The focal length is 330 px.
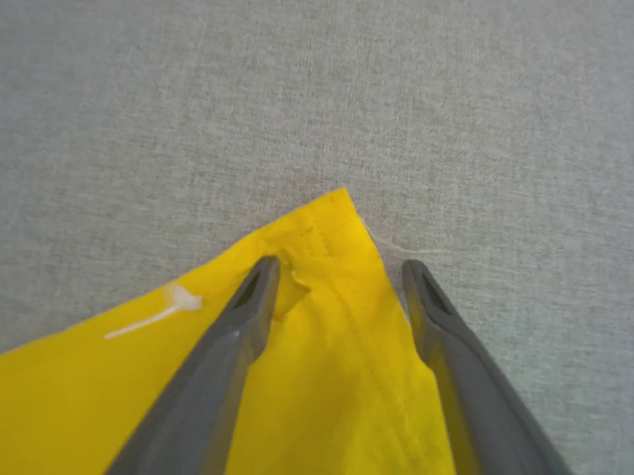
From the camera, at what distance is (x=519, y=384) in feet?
0.33

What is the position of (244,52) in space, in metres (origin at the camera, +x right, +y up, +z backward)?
(-0.027, 0.070, -0.123)

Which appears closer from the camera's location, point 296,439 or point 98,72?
point 296,439

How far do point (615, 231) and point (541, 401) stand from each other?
0.218 ft

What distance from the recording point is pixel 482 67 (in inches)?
4.91

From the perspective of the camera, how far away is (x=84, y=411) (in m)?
0.10

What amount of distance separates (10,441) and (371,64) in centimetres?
17.1

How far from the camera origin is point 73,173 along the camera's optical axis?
11.2cm

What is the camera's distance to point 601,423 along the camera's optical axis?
10.0 cm

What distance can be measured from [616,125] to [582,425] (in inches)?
4.42

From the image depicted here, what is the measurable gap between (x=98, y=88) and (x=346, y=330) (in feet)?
0.40

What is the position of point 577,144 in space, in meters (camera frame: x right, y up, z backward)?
(0.099, 0.036, -0.119)

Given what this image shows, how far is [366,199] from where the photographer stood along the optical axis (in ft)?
0.37

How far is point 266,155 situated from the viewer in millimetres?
114

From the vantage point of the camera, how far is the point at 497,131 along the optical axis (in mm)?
119

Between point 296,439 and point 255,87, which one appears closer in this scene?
point 296,439

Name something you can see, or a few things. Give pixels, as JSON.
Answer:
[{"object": "thin white thread", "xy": [166, 311]}]
